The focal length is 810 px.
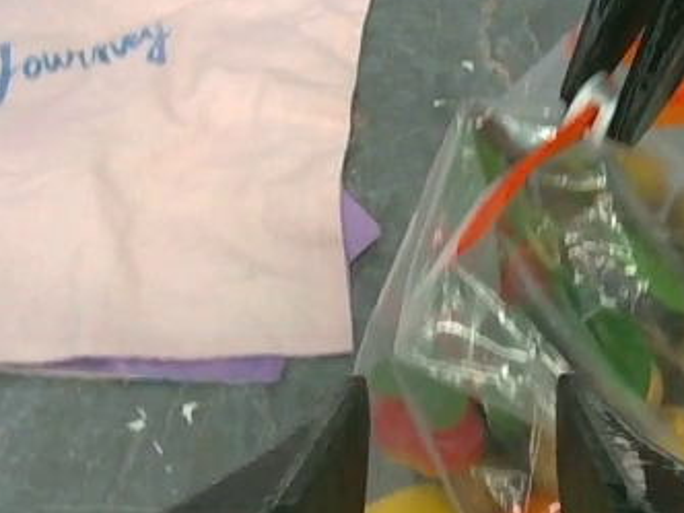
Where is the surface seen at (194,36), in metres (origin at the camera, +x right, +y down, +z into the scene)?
(-0.098, -0.150, 0.577)

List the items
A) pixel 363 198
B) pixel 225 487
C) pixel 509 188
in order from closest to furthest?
pixel 225 487 → pixel 509 188 → pixel 363 198

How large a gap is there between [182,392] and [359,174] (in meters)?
0.175

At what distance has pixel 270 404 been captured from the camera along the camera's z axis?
1.332ft

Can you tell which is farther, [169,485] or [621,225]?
[169,485]

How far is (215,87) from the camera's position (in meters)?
0.543

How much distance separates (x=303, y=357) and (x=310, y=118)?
17.5cm

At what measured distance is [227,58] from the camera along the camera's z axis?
22.11 inches

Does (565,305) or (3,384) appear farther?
(3,384)

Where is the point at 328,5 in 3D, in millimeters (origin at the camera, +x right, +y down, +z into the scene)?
(-8, -185, 610)

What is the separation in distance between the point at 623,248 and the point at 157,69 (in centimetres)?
42.3

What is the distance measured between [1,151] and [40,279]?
0.313 feet

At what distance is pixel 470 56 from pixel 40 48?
0.286m

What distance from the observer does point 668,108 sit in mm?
185

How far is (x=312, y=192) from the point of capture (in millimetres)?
479

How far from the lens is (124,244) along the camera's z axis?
465mm

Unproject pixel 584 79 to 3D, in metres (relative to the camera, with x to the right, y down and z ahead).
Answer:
(0.053, -0.039, 0.171)

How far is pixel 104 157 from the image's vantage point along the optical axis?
0.497 m

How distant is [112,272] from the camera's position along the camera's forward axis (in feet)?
1.488

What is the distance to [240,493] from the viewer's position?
0.307 feet

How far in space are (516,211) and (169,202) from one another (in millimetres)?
338

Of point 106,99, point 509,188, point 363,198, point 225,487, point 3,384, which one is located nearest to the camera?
point 225,487
